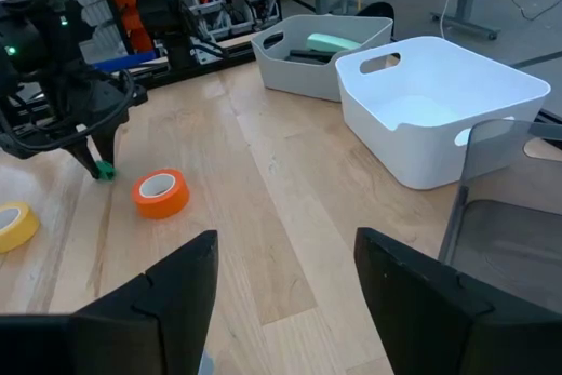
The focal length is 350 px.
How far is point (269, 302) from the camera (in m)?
0.287
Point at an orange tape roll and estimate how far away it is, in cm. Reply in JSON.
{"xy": [160, 189], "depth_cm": 40.8}
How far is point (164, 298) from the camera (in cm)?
6.3
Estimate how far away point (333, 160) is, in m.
0.415
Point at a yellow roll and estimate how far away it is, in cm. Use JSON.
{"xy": [9, 225], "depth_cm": 39.1}
